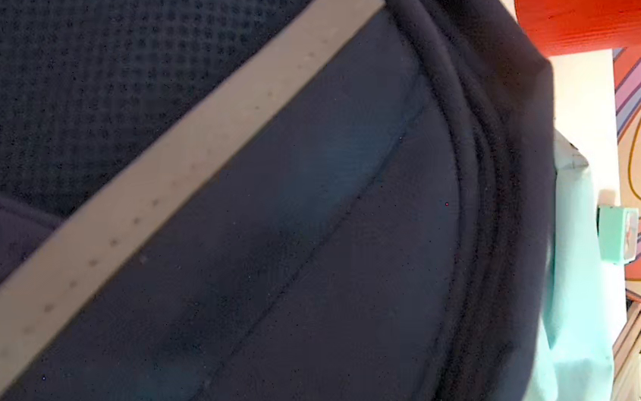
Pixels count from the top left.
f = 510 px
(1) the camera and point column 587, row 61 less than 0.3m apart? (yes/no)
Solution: No.
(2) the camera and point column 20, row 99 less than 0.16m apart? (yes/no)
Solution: Yes.
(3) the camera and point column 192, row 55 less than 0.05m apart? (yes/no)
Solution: No.
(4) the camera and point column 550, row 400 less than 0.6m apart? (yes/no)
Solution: Yes.
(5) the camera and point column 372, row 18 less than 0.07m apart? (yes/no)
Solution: No.
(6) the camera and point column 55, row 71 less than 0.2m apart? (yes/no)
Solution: Yes.
